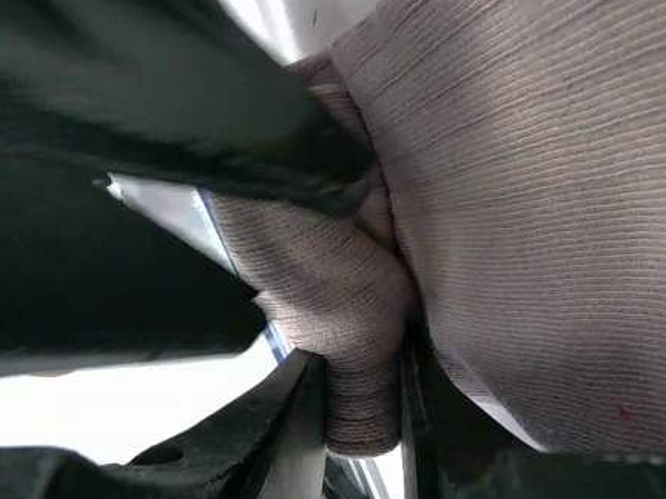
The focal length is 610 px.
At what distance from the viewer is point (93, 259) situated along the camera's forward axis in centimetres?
10.4

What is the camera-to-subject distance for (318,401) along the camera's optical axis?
0.126 metres

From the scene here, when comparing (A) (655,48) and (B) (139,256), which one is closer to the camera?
(A) (655,48)

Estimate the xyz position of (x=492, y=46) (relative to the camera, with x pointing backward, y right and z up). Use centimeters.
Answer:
(-7.5, 2.0, 2.5)

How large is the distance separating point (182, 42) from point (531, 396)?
7.2cm

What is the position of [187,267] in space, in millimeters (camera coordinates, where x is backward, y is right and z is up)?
(-113, -26, -3)

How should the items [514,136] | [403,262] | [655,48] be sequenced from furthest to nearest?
[403,262]
[514,136]
[655,48]

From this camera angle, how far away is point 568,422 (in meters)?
0.088

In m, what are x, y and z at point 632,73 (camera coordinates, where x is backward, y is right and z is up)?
(-0.060, 0.031, 0.018)

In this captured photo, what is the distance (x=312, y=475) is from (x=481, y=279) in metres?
0.054

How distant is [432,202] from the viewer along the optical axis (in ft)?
0.340

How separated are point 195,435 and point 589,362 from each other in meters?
0.056

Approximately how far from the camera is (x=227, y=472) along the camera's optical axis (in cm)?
6.7

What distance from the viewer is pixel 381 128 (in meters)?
0.107

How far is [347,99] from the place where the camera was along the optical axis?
0.113m

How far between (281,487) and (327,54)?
0.078 meters

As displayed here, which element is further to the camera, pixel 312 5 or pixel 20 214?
pixel 312 5

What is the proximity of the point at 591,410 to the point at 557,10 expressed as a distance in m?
0.054

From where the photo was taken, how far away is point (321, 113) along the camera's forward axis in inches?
3.34

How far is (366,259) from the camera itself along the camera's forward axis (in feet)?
0.390

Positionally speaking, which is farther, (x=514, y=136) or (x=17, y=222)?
(x=17, y=222)

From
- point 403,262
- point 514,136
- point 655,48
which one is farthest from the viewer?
point 403,262
